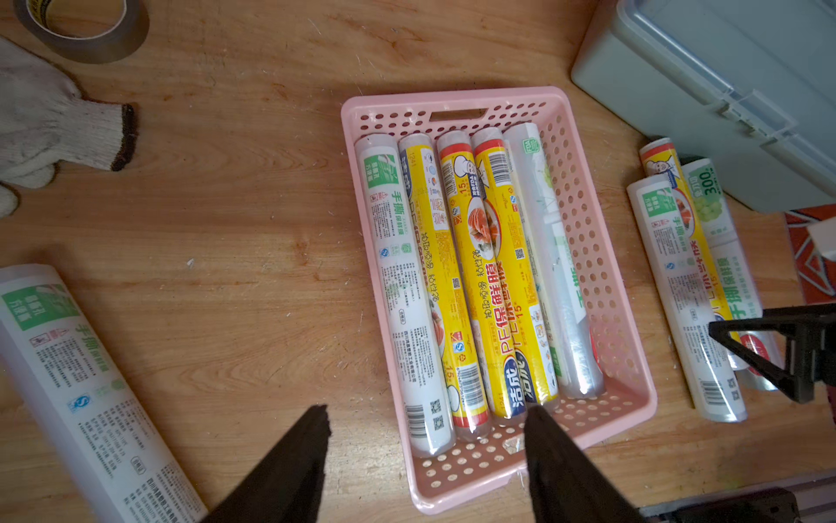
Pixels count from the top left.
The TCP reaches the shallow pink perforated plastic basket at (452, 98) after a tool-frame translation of 3.1 centimetres to the right, 8.6 centimetres up and 27.1 centimetres forward.
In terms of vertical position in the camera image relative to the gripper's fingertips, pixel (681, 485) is further down.
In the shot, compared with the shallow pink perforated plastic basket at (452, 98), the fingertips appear lower.
